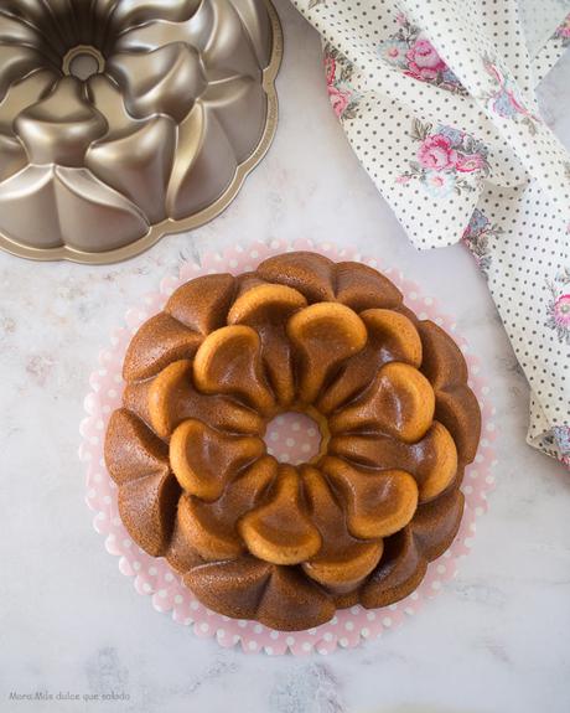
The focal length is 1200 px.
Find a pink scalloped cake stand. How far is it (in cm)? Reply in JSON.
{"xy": [288, 449], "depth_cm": 80.3}
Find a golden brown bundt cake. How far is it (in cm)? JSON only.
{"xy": [276, 502], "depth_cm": 73.5}
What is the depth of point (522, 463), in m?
0.848
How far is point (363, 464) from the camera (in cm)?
75.3
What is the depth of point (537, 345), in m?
0.831
